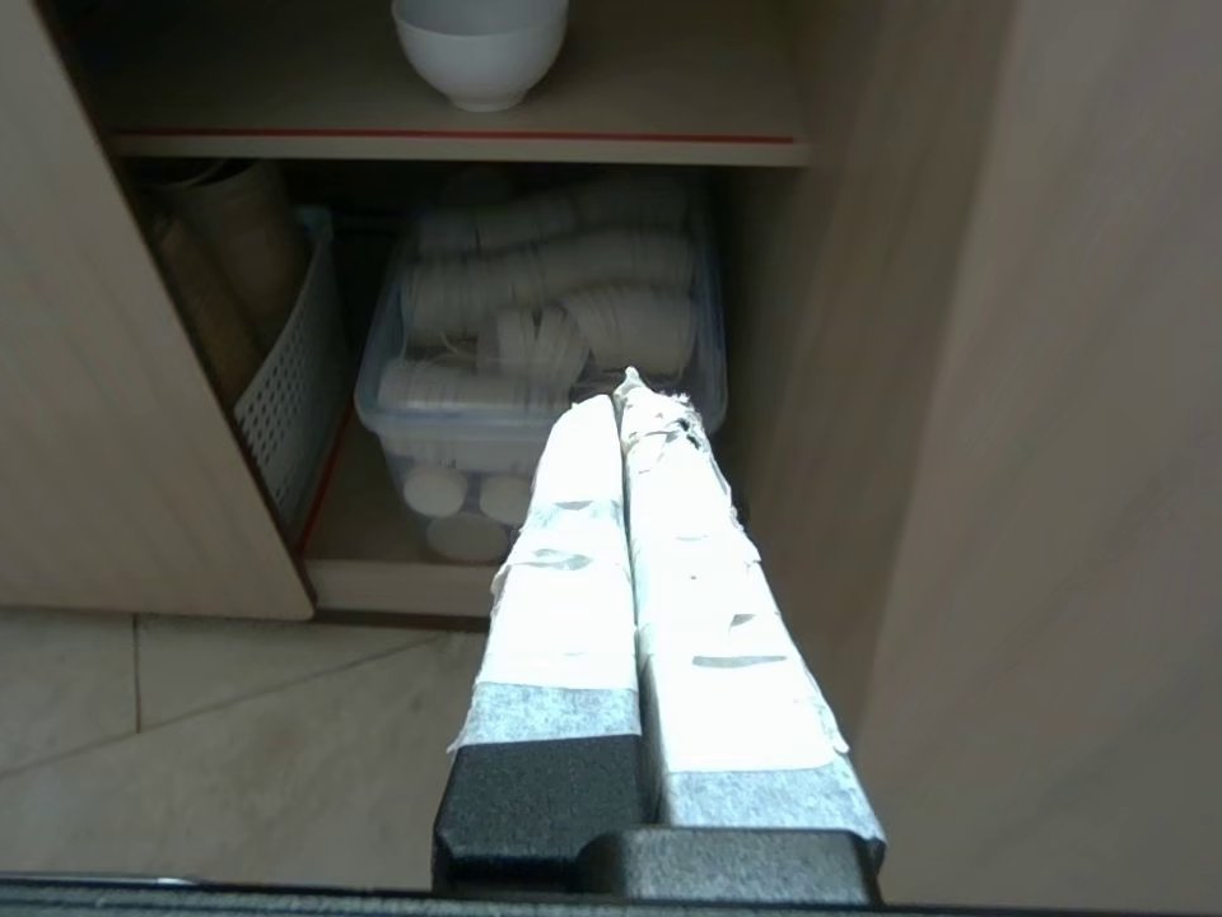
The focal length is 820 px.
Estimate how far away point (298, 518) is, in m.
0.85
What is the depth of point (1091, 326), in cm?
25.3
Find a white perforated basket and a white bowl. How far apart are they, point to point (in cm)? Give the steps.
White perforated basket: at (290, 405), depth ~ 81.6 cm
White bowl: at (477, 42), depth ~ 51.4 cm
Difference in the image plane ~ 29.8 cm
Depth difference = 81.6 - 51.4 = 30.2 cm
Straight-line distance = sqrt(difference in the image plane**2 + depth difference**2) = sqrt(29.8**2 + 30.2**2) = 42.4 cm
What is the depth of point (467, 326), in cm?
78.4
